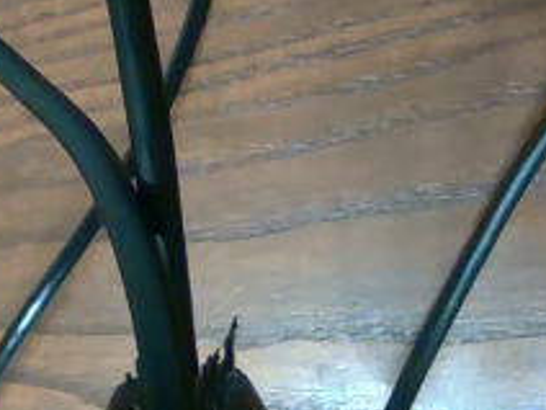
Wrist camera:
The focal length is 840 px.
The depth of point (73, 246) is 21.4 cm.
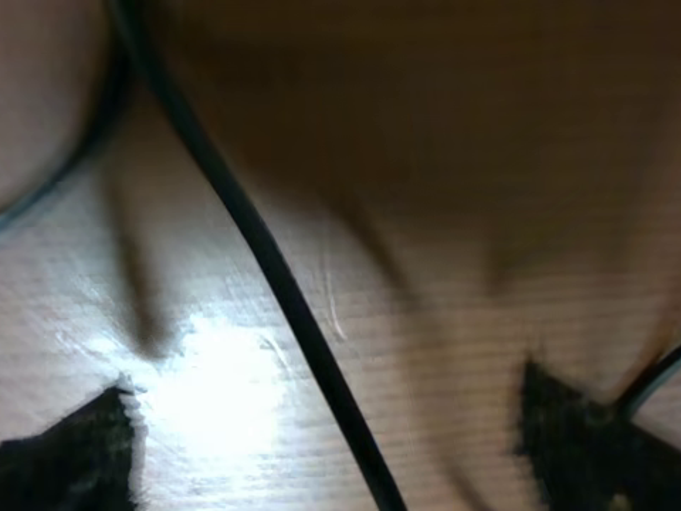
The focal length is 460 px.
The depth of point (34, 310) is 10.1 cm.
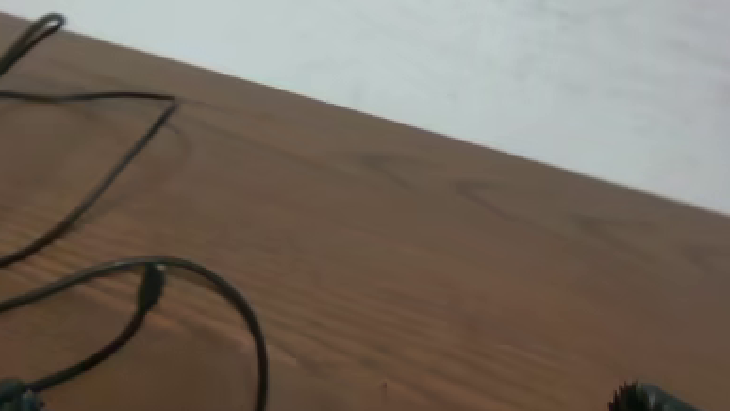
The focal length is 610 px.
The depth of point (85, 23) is 60.6 cm.
